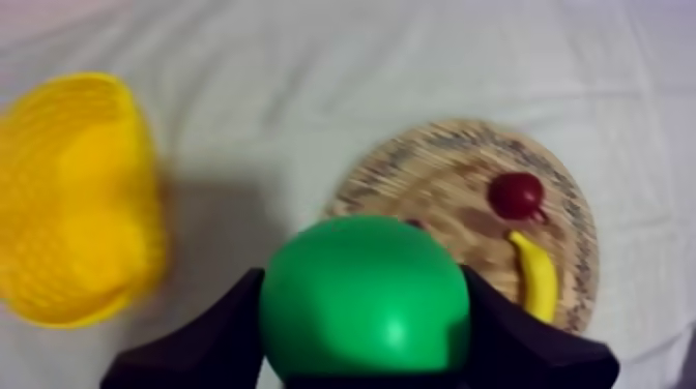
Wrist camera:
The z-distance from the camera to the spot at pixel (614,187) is 43 centimetres.
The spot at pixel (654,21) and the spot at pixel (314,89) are 58 centimetres apart.
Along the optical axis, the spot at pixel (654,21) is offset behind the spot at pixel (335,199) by 7 centimetres.
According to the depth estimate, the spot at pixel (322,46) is 44 centimetres from the camera.
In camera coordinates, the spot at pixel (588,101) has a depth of 45 centimetres.
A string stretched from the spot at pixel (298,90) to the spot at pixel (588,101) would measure 37 centimetres.
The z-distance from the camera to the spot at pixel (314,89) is 43 centimetres.
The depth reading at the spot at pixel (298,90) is 43 centimetres.
